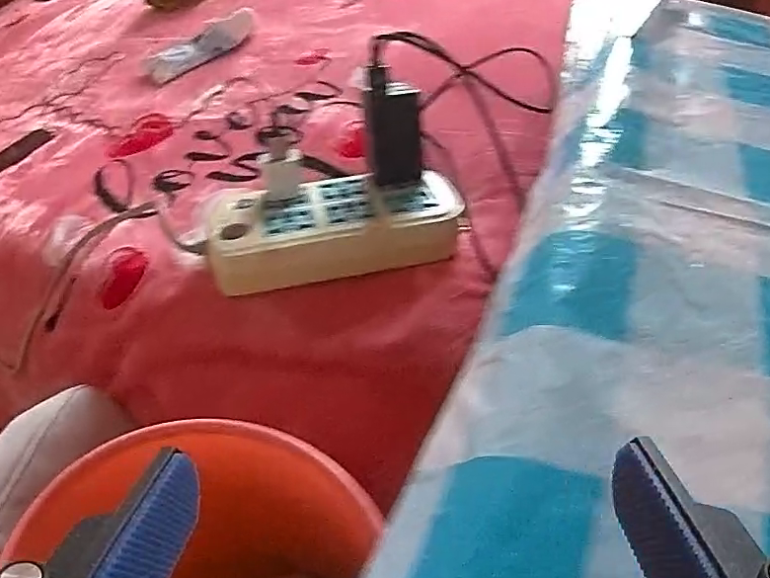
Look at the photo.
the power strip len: 165 millimetres
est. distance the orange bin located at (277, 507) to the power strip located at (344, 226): 175 millimetres
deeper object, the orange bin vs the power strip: the power strip
